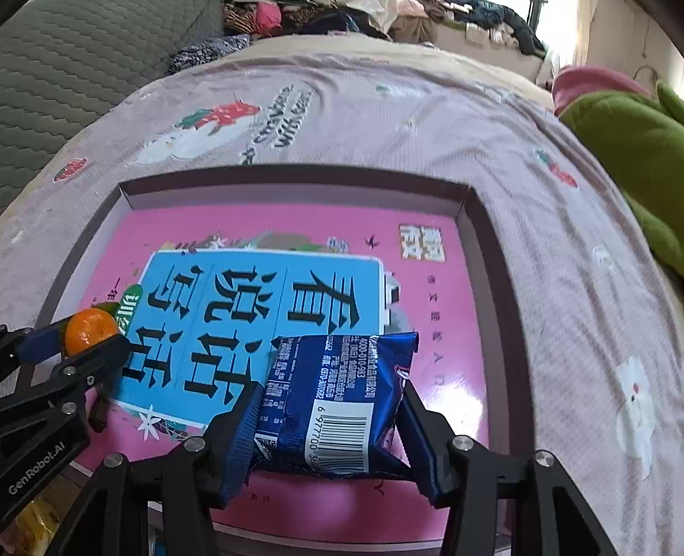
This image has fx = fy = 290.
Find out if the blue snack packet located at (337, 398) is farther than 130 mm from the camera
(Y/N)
N

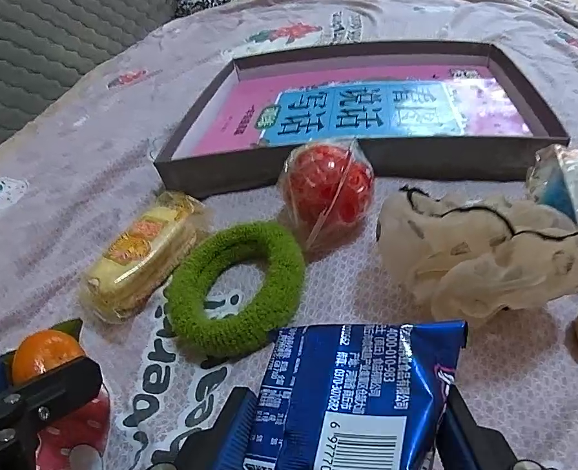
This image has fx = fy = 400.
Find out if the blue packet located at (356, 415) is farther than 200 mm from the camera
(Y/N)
N

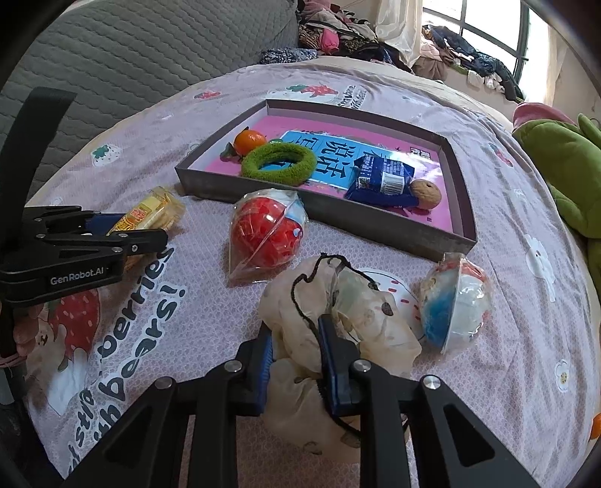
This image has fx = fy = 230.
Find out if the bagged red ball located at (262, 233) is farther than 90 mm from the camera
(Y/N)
Y

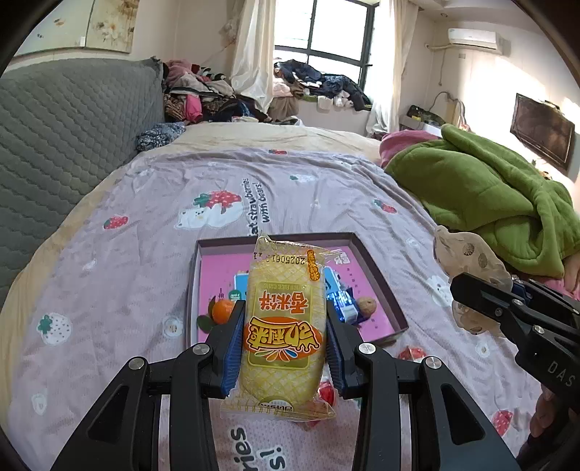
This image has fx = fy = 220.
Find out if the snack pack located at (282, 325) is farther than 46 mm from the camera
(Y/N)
Y

